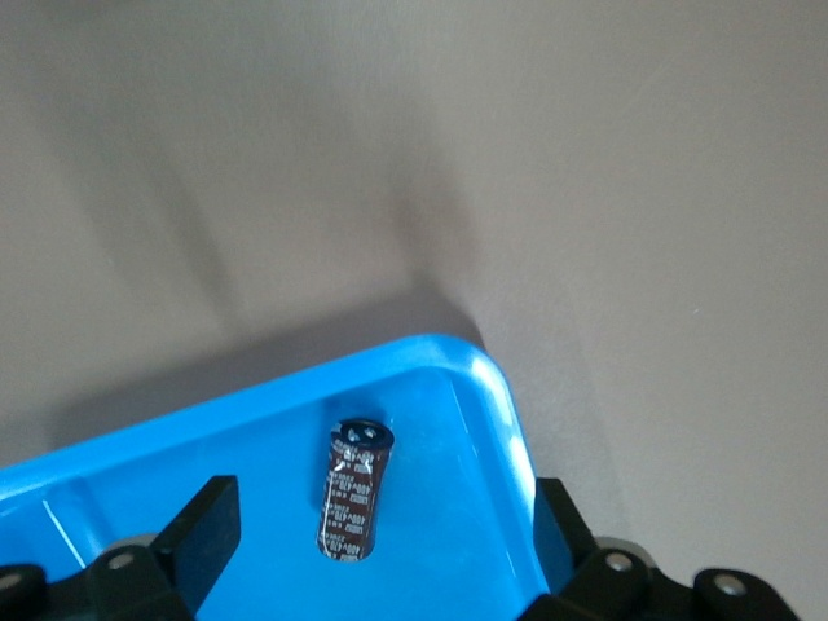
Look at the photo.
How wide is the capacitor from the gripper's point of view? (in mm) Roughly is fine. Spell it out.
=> twenty-five millimetres
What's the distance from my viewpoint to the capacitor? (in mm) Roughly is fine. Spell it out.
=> two hundred twenty-four millimetres
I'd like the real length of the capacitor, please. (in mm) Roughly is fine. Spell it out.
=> sixty-seven millimetres
